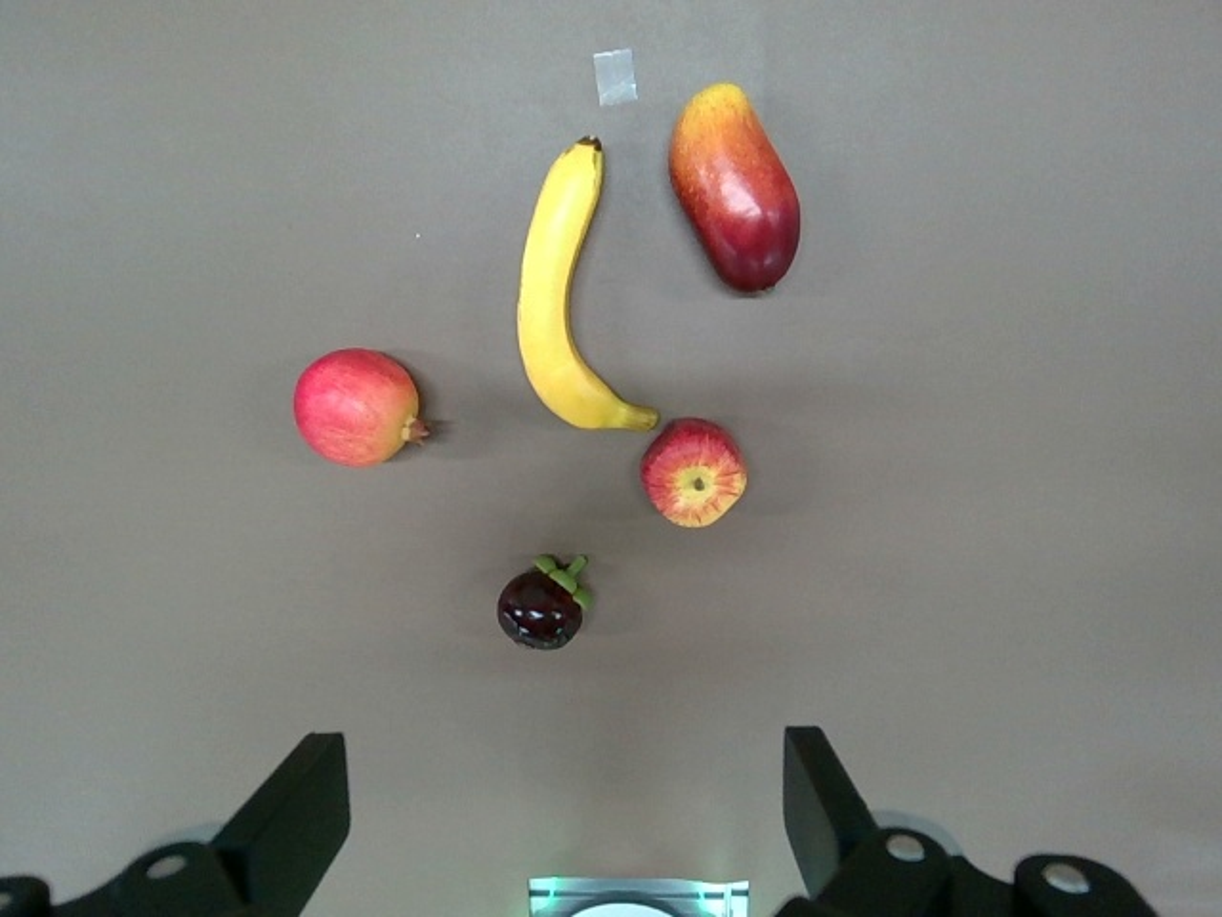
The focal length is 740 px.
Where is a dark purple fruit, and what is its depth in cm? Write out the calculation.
Pixel: (541, 606)
Opposite edges: (543, 556), (543, 648)
Size in pixels = 648 − 556 = 92 px
Physical size ≈ 6.6 cm
Distance from the camera = focal length × physical size / size in pixels = 740 × 6.6 / 92 = 53.1 cm
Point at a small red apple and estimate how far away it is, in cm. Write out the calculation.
Pixel: (694, 472)
Opposite edges: (656, 508), (731, 433)
Size in pixels = √((731 − 656)² + (508 − 433)²) = 106 px
Physical size ≈ 6.8 cm
Distance from the camera = focal length × physical size / size in pixels = 740 × 6.8 / 106 = 47.5 cm
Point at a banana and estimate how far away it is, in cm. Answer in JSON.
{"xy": [566, 383], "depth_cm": 48.8}
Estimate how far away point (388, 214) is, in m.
0.489
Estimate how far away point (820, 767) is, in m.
0.130
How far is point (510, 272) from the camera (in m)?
0.498
